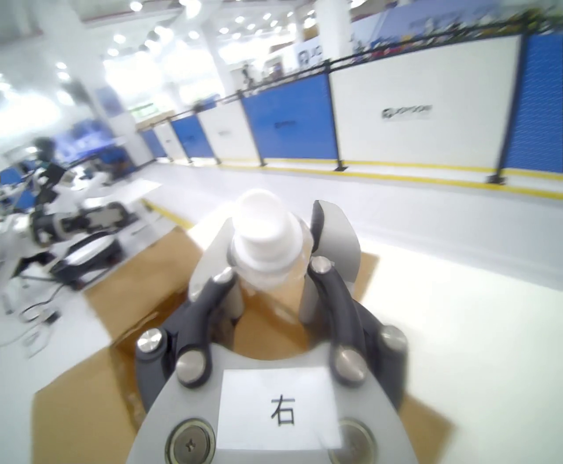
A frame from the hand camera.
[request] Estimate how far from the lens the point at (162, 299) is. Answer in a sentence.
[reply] I'd say 0.40 m.
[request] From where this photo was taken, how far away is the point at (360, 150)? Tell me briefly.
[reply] Around 2.40 m.
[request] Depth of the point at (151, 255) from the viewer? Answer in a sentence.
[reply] I'd say 0.45 m.
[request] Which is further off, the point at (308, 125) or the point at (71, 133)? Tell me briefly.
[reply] Probably the point at (71, 133).
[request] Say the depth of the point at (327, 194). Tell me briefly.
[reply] Roughly 2.30 m from the viewpoint.
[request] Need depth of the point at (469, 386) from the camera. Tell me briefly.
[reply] Close to 0.28 m.
